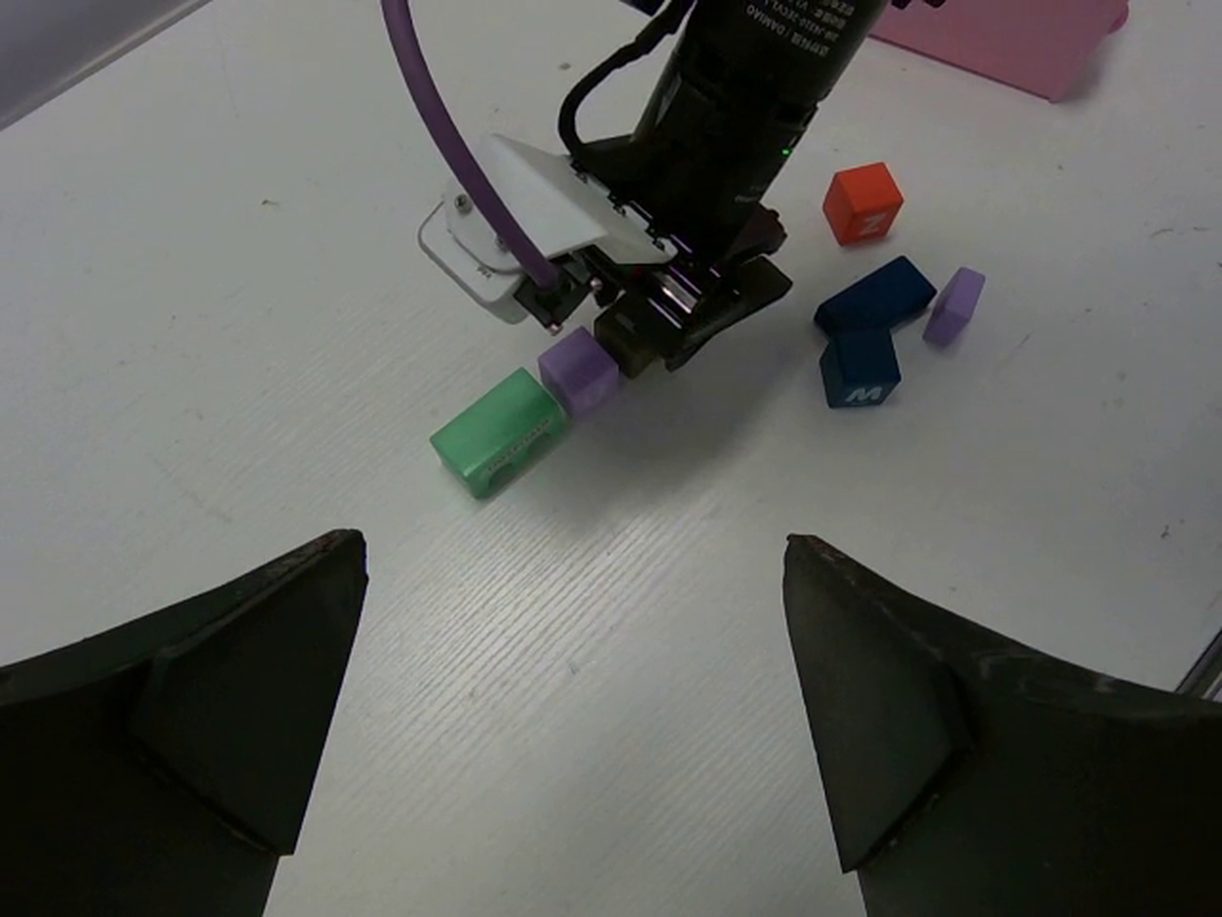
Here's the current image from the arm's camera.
> Check this for me: is the green block @ <489, 444> narrower than 100 mm? Answer in JSON.
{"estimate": true}
> In the photo, is the blue cube @ <860, 363> right or left of the green block @ <489, 444>? Answer in JSON.
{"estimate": "right"}
> From the purple cube @ <579, 371>, in which camera directions and by how much does the blue cube @ <860, 363> lie? Left/right, up/down, forward/back please. Give it in millimetres. Use signs: + is right and up and forward. Answer in JSON.
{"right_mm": 140, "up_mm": 4, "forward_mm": 1}
> Does the purple cube @ <579, 371> measure narrower than 70 mm? Answer in JSON.
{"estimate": true}
> Fingers open to 76 mm. Is the blue cube @ <860, 363> narrow enough for them? Answer in JSON.
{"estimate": true}
